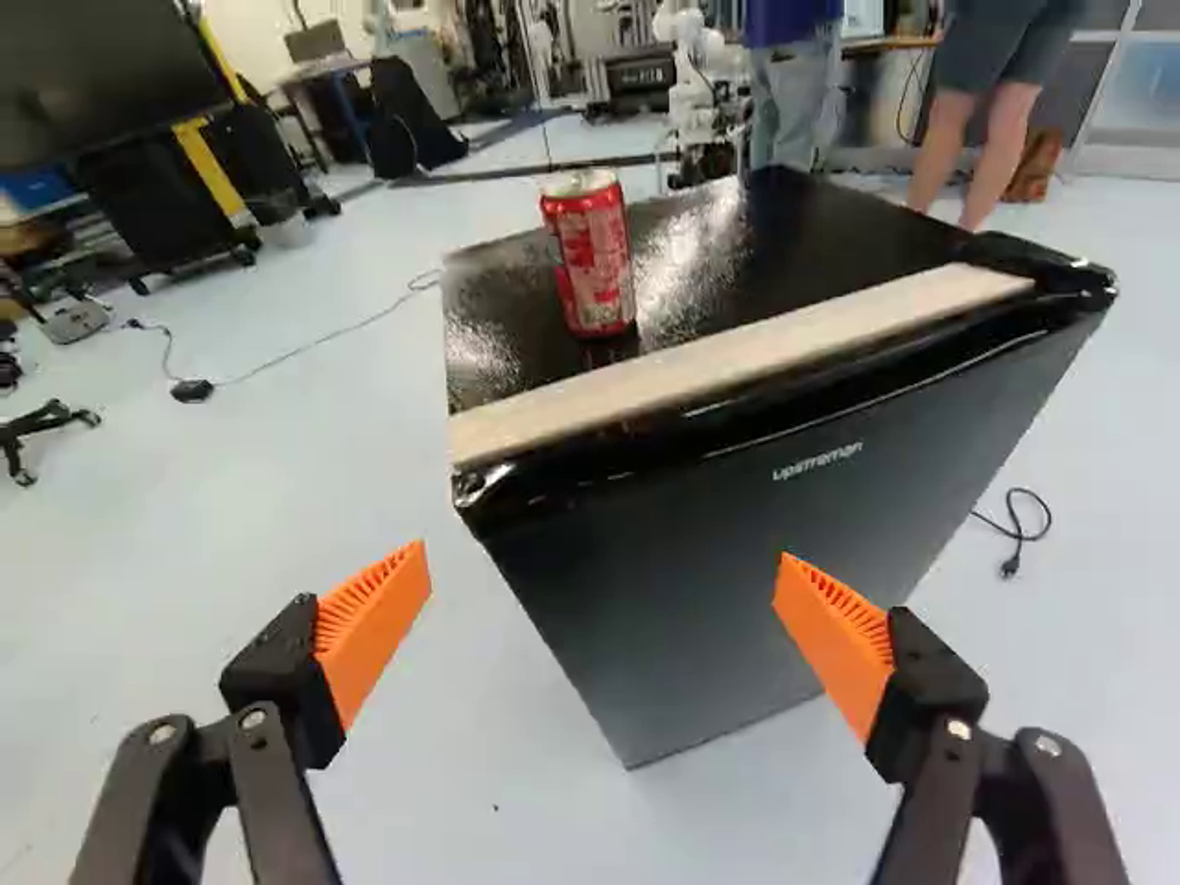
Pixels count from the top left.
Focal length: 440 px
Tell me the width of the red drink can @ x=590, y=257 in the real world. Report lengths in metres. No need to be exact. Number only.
0.05
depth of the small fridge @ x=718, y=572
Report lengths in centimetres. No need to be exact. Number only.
38
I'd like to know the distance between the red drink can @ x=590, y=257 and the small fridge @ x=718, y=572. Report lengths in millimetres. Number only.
271
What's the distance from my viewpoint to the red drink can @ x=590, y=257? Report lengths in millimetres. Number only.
311
